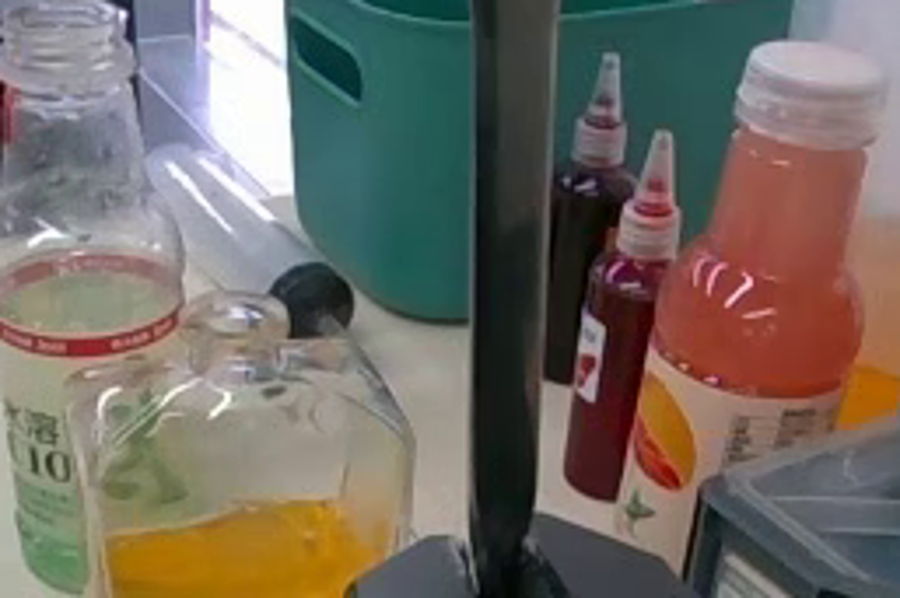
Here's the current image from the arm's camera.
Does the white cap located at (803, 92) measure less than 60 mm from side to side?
Yes.
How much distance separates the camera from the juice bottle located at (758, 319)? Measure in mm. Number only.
402
